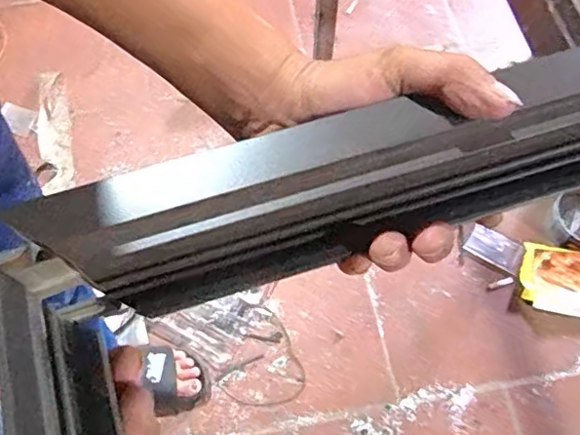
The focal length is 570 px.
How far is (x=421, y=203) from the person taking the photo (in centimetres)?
31.2

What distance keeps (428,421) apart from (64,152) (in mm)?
989

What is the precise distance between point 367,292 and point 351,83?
0.921 m

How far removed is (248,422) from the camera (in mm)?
1057

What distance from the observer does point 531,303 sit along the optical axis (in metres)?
1.154

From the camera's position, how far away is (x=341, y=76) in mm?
282

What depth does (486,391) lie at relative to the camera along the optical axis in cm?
108.6

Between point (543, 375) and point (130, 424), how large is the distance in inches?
40.61

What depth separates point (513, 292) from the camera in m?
1.163

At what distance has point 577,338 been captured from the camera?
112.9 centimetres

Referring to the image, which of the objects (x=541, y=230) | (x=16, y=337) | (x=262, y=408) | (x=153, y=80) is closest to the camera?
(x=16, y=337)

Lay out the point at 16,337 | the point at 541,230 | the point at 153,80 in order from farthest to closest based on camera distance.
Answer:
the point at 153,80 → the point at 541,230 → the point at 16,337

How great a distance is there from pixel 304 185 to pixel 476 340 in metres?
0.965

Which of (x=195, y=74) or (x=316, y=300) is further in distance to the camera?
(x=316, y=300)

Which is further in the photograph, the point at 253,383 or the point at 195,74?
the point at 253,383

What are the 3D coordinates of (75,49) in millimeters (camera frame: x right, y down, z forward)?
(-535, -420, 1401)

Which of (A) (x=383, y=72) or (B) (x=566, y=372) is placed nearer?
(A) (x=383, y=72)

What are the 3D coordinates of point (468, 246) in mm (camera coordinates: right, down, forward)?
(376, 61, 1211)

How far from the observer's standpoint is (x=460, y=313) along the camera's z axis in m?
1.150

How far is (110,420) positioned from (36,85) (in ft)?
4.264

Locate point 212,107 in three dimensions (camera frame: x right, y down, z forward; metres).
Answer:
(-0.042, -0.060, 0.310)

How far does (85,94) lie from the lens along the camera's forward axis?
139.2 centimetres

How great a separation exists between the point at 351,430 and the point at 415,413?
12.4 centimetres
